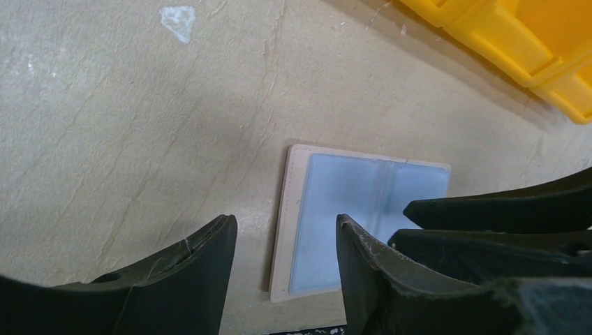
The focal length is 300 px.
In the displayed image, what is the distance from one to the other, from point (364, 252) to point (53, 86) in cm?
14.5

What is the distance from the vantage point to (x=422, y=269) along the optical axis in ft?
0.262

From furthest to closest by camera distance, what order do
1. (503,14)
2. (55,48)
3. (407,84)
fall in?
(407,84), (503,14), (55,48)

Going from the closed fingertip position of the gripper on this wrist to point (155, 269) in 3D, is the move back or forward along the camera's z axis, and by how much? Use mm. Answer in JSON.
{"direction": "back", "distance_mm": 71}

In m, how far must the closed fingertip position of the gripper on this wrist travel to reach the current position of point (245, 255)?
0.055

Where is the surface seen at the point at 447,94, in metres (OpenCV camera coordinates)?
(0.122, -0.063, 0.246)

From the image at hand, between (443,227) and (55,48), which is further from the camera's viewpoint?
(443,227)

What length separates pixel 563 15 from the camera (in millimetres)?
226

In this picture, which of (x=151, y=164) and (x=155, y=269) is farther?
(x=151, y=164)

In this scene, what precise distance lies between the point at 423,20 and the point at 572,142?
300 millimetres

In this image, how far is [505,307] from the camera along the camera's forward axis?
1.32 inches

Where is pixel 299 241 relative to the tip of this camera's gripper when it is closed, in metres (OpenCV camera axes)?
(0.007, 0.023, 0.053)

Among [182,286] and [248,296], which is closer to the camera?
[182,286]

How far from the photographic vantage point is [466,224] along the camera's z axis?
183 millimetres

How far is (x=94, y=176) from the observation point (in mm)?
141

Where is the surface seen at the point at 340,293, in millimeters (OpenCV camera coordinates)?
(31, 95, 232)

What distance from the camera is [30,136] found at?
0.418 feet

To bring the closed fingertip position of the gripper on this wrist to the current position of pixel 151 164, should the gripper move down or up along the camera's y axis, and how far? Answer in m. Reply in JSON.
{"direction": "up", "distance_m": 0.028}

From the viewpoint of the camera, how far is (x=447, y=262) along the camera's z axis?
15.6 cm

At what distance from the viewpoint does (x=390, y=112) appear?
0.220m

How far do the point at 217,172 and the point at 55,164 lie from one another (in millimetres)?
73

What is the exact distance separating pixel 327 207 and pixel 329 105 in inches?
2.71

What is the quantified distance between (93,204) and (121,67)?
0.067 meters

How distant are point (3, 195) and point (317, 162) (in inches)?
6.10

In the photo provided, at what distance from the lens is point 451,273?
0.515 feet

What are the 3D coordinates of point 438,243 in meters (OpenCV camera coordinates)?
(0.072, 0.038, 0.155)

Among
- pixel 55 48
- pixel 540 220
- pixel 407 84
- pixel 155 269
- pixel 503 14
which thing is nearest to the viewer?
pixel 155 269
